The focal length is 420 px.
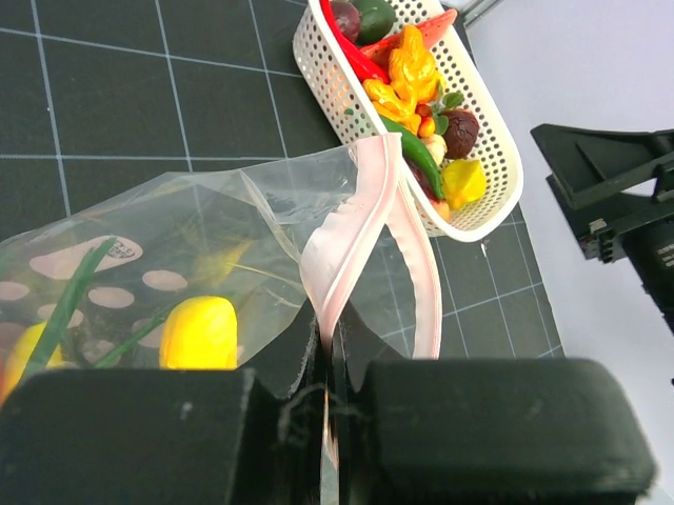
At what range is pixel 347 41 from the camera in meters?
0.464

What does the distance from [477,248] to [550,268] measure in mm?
190

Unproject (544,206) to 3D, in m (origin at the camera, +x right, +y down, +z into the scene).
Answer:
(0.364, -0.085, 0.722)

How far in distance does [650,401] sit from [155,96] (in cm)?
81.9

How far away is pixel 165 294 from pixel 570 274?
66.8 centimetres

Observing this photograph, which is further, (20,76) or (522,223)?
(522,223)

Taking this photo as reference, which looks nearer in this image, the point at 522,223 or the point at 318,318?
the point at 318,318

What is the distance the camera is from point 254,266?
0.322 meters

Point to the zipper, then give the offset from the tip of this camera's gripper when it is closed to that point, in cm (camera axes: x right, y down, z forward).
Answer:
[348, 226], offset (0.6, -2.7, -2.6)

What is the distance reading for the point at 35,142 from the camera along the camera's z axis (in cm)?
31.9

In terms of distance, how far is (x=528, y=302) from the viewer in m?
0.660

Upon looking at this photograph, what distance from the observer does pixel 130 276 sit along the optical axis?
303mm

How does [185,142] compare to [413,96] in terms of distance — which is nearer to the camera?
[185,142]

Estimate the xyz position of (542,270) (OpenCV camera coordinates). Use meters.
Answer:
(0.354, 0.028, 0.710)

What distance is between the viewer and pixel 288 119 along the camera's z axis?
0.468 m

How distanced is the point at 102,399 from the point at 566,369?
0.038m

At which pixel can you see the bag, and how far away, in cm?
(158, 253), 31.8 cm

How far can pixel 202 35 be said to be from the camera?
43.0cm

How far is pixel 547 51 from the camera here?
706 millimetres
